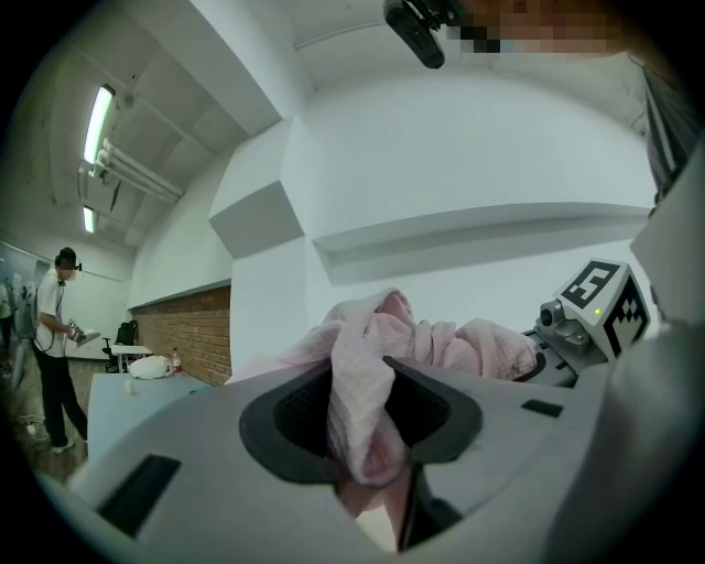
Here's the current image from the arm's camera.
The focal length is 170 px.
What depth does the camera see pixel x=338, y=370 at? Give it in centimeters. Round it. 9 centimeters
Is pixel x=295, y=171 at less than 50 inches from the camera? yes
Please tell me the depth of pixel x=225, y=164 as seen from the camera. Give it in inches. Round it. 44 inches
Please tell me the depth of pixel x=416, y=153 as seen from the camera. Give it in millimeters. 521 millimeters
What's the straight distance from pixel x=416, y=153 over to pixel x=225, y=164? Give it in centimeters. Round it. 164 centimeters
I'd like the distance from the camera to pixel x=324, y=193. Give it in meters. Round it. 0.59 meters
